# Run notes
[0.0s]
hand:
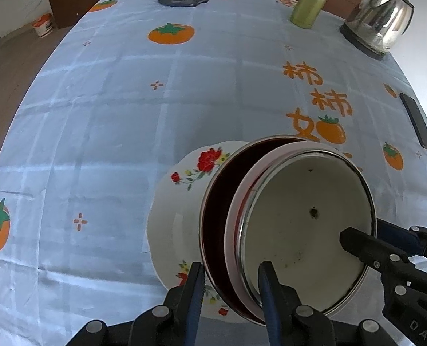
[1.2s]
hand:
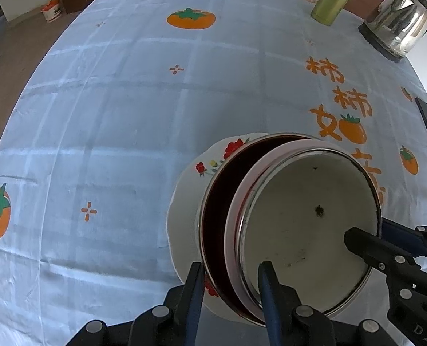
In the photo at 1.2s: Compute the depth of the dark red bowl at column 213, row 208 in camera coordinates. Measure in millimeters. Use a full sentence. The dark red bowl at column 213, row 208 is at a depth of 116 mm.
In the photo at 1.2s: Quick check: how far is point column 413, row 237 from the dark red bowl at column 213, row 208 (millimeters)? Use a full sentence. Going straight from point column 413, row 237 to the dark red bowl at column 213, row 208 covers 140 mm.
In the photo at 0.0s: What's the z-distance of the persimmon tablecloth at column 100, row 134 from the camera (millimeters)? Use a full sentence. The camera sees the persimmon tablecloth at column 100, row 134 at a depth of 275 mm.
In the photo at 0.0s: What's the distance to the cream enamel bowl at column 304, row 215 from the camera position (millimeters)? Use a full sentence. The cream enamel bowl at column 304, row 215 appears at a camera distance of 160 mm.
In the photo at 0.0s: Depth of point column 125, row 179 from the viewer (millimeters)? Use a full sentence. The distance between the lens and point column 125, row 179 is 253 mm.
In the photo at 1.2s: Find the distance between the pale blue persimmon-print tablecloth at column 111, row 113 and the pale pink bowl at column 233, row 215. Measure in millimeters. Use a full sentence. The Euclidean distance from the pale blue persimmon-print tablecloth at column 111, row 113 to the pale pink bowl at column 233, row 215 measures 230 mm.
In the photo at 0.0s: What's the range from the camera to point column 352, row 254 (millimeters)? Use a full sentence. Along the camera's viewing axis, point column 352, row 254 is 129 mm out.
